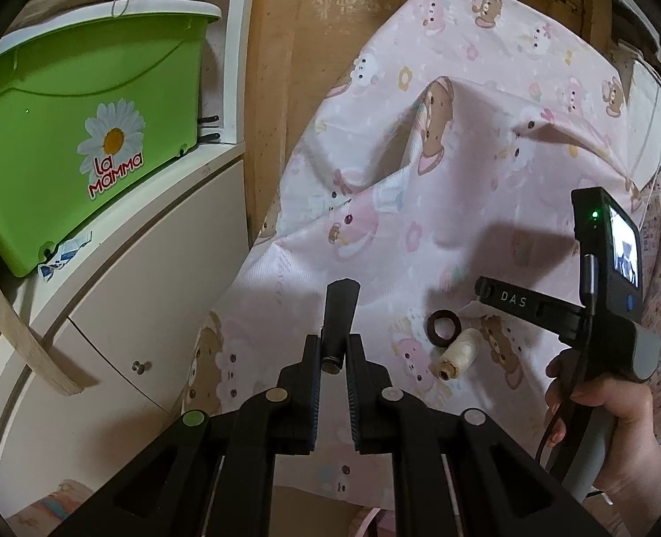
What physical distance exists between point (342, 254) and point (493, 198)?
0.14m

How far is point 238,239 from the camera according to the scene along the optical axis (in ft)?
1.88

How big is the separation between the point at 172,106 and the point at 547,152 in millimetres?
476

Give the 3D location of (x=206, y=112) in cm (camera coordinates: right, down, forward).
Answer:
(-24.2, -30.6, 42.3)

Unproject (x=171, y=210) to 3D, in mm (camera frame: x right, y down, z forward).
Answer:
(-234, -86, 342)

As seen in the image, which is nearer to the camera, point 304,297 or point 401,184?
point 401,184

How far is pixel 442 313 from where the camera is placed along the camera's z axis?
23.1cm

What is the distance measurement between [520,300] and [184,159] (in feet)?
1.60

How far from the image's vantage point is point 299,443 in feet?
0.20

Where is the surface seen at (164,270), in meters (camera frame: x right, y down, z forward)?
(-0.253, 0.003, 0.355)

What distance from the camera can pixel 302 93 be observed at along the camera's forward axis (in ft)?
1.69

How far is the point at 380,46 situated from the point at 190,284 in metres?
0.47

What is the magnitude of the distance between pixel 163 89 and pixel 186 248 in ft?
0.85

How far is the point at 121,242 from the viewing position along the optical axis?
0.26 m

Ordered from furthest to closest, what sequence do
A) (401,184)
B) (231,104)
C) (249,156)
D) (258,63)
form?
(249,156) → (258,63) → (231,104) → (401,184)

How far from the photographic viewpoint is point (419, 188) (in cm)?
20.6

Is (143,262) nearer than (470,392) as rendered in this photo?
No

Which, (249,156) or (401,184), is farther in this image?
(249,156)

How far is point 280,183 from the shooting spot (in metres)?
0.31

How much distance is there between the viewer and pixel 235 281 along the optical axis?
196 mm

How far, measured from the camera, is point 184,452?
0.154ft

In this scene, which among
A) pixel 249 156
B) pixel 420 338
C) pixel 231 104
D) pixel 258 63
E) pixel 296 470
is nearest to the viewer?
pixel 296 470
